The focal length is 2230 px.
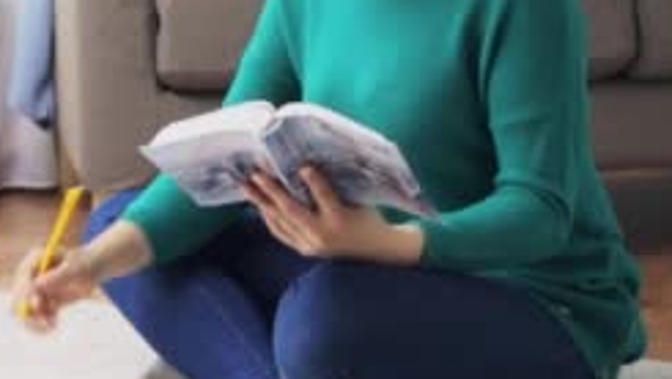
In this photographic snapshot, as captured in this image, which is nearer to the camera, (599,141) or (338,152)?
(338,152)

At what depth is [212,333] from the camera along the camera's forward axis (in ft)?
7.20

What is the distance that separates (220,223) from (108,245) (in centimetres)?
16

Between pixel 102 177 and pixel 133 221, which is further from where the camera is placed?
pixel 102 177

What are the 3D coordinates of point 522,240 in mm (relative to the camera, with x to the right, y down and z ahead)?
(161, 44, 1930)

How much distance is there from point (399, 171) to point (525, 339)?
367mm

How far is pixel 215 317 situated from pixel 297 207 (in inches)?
14.8

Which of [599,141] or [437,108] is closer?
[437,108]

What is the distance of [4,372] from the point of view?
254cm

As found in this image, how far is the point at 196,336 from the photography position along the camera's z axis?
221cm

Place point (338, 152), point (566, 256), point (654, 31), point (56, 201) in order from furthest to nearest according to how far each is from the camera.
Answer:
point (56, 201), point (654, 31), point (566, 256), point (338, 152)

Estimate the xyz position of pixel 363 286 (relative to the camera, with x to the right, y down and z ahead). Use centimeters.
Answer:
(2, 9, 196)

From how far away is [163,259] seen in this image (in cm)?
217

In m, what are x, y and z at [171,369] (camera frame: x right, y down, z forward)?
(-0.17, 0.19, 2.33)

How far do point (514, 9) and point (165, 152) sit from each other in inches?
15.0

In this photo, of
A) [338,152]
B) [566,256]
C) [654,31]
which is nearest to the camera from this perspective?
[338,152]

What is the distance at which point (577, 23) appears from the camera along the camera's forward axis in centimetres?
203

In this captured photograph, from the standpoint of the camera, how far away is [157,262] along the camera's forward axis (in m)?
2.17

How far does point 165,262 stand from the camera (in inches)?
86.7

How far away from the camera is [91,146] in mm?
3327

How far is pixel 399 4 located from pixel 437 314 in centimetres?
30

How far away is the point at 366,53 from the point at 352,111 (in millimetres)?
56

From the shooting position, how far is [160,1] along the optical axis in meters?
3.27
